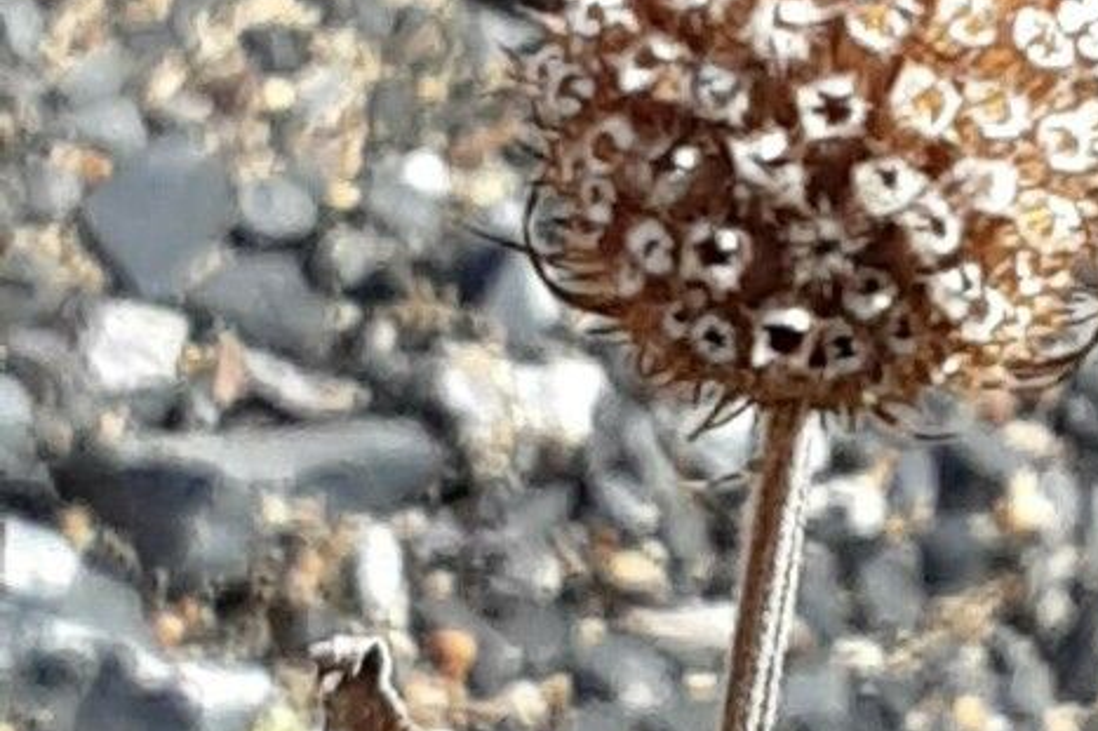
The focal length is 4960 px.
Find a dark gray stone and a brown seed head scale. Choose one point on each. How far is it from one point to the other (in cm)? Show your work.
Dark gray stone: pixel (231, 483), depth ≈ 22.7 cm
Brown seed head scale: pixel (835, 125), depth ≈ 17.6 cm
Offset across the image ≈ 3.1 cm
Depth offset = 22.7 − 17.6 = 5.1 cm
Straight-line distance = √(offset across the image² + depth offset²) = √(3.1² + 5.1²) = 6.0 cm
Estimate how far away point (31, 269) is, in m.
0.233
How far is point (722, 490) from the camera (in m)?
0.229
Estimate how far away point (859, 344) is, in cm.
17.7
